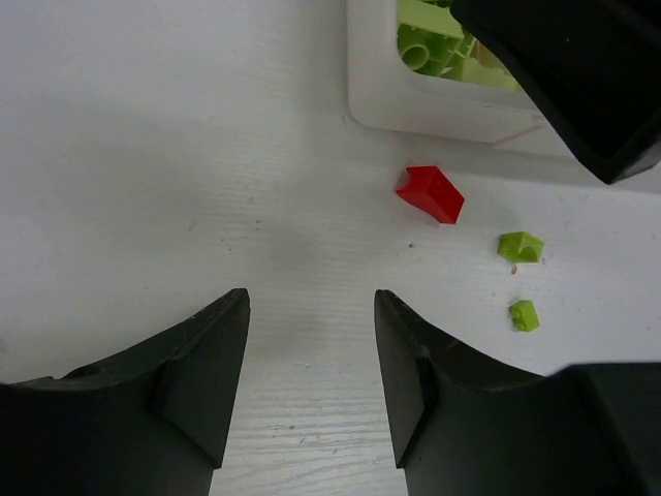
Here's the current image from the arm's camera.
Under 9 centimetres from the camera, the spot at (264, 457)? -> No.
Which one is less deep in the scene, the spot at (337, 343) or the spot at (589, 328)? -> spot at (337, 343)
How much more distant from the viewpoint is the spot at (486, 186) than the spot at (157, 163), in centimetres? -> 6.0
